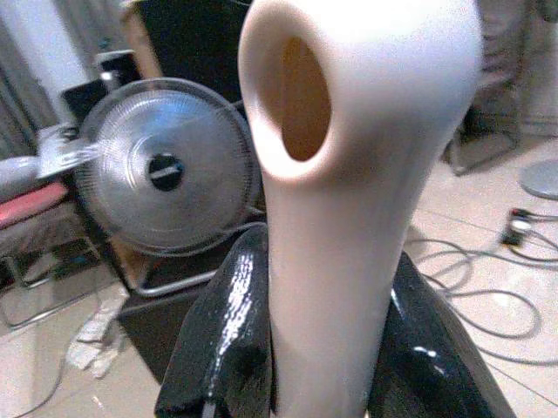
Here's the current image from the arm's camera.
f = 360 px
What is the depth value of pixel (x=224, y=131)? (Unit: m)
0.935 m.
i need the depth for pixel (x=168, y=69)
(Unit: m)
1.032 m.
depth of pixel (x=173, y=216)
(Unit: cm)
93.1 cm.
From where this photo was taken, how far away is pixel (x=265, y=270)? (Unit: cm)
6.7 cm.
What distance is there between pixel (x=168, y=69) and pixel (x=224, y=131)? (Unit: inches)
11.4 in.
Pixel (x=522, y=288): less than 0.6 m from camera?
No.
